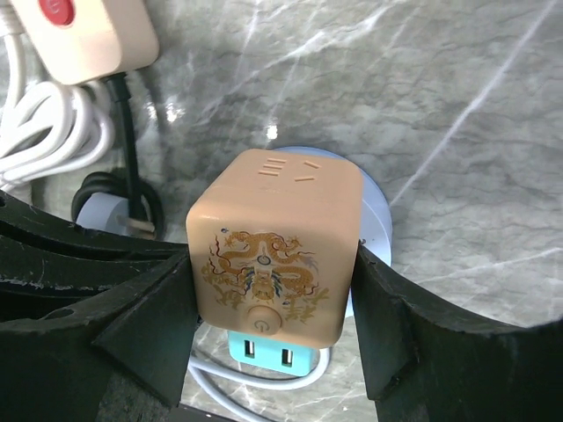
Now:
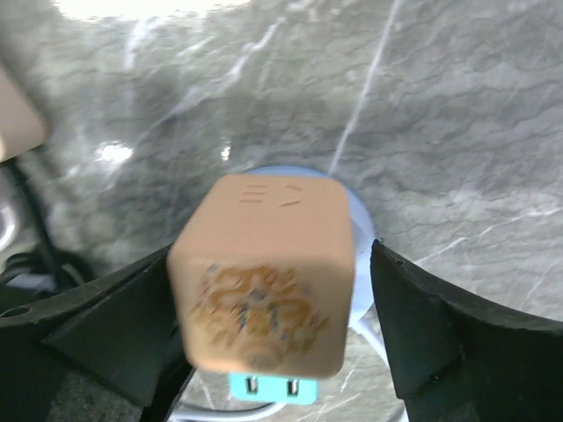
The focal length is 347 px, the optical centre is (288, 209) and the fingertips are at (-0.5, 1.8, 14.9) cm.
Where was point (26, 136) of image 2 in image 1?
[142, 53]
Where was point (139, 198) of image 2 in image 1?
[230, 139]
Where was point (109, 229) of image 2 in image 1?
[191, 165]
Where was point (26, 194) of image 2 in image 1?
[124, 113]
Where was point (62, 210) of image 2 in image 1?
[150, 137]
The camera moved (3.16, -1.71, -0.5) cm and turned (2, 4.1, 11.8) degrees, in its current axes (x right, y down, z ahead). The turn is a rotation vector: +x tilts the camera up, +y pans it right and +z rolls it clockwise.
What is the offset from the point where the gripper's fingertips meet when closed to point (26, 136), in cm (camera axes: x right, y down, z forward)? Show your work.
Match in image 1: (142, 53)
Lens distortion: small
Corrected for the turn = (142, 53) rotated by (-2, -4.1, -11.8) degrees = (85, 98)
Shift in x = 85 - 26 = 59 px
Pixels from centre = 85 - 288 = -203 px
Depth = (focal length * move right - pixels from centre * move ahead) / shift = (347 * 3.16 - (-203) * (-0.5)) / 59 = (1096.52 - 101.5) / 59 = 995.02 / 59 = 16.9 cm
Right of the camera = (x - centre x) * depth / focal length = (26 - 288) * 16.9 / 347 = -12.8 cm
Down from the camera = (y - centre y) * depth / focal length = (136 - 209) * 16.9 / 347 = -3.6 cm
Offset = (right, down, depth) - fingertips = (-12.8, -3.6, 16.9) - (-0.5, 1.8, 14.9) = (-12.3, -5.4, 2.0) cm
Would the fingertips close on that exact spot? no
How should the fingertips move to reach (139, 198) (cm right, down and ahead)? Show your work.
Match in image 1: (230, 139)
Lens distortion: small
Corrected for the turn = (230, 139) rotated by (-2, -4.1, -11.8) degrees = (193, 166)
Shift in x = 193 - 139 = 54 px
Pixels from centre = 193 - 288 = -95 px
Depth = (focal length * move right - pixels from centre * move ahead) / shift = (347 * 3.16 - (-95) * (-0.5)) / 54 = (1096.52 - 47.5) / 54 = 1049.02 / 54 = 19.4 cm
Right of the camera = (x - centre x) * depth / focal length = (139 - 288) * 19.4 / 347 = -8.3 cm
Down from the camera = (y - centre y) * depth / focal length = (198 - 209) * 19.4 / 347 = -0.6 cm
Offset = (right, down, depth) - fingertips = (-8.3, -0.6, 19.4) - (-0.5, 1.8, 14.9) = (-7.8, -2.4, 4.5) cm
Would the fingertips close on that exact spot? no
